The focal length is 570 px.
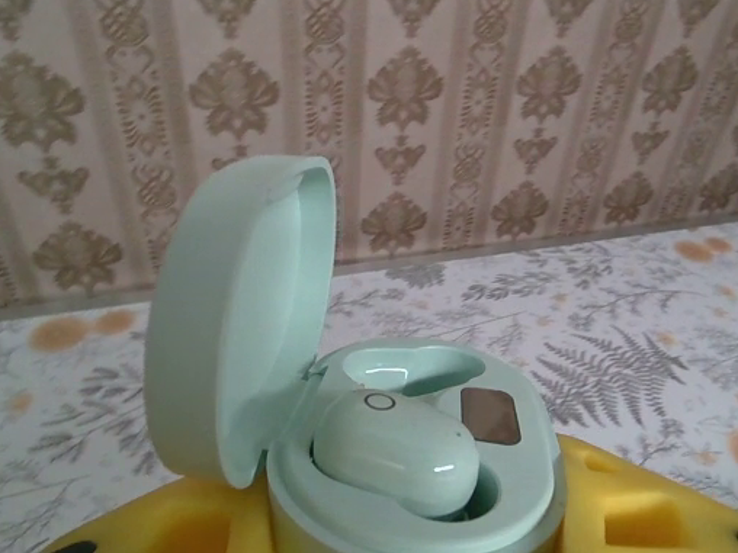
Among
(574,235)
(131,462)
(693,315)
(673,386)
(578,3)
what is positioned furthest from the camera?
(574,235)

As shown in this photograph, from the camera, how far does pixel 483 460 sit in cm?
7.2

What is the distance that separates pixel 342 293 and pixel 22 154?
0.270m

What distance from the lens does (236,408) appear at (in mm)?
78

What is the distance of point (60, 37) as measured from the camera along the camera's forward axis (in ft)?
1.295

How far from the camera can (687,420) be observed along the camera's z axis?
41.4 cm

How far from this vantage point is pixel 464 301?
1.677 ft

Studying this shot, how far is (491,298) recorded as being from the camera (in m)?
0.517

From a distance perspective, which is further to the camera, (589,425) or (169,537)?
(589,425)

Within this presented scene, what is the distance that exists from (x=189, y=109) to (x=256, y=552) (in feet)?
1.429

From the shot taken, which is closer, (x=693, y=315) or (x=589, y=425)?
(x=589, y=425)

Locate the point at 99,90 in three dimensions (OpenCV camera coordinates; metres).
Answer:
(-0.197, -0.137, 0.422)

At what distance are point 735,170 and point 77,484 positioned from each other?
735mm

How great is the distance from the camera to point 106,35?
0.402m

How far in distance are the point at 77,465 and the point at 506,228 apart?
0.445 metres

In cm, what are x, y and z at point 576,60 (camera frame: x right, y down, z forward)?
(19.2, -20.0, 50.7)

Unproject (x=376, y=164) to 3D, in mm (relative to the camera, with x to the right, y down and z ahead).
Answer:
(8, -103, 520)

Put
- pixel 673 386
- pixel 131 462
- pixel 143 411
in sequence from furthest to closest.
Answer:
pixel 673 386 → pixel 143 411 → pixel 131 462

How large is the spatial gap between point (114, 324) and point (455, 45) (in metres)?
0.364

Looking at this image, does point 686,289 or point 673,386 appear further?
point 686,289

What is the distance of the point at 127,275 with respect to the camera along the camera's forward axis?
522 mm

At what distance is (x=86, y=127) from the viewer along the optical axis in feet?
1.427

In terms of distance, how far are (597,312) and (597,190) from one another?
173 millimetres
